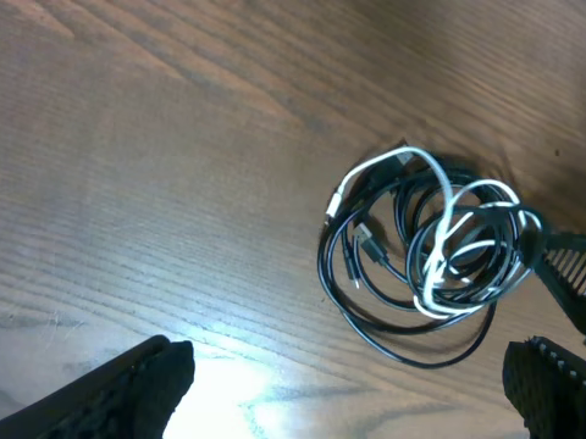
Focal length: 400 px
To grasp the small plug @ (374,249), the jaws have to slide right.
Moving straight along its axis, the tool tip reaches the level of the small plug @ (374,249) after 202 millimeters.
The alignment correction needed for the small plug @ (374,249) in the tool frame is 19 millimeters to the right and 87 millimeters down.
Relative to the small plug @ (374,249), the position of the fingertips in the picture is lower.
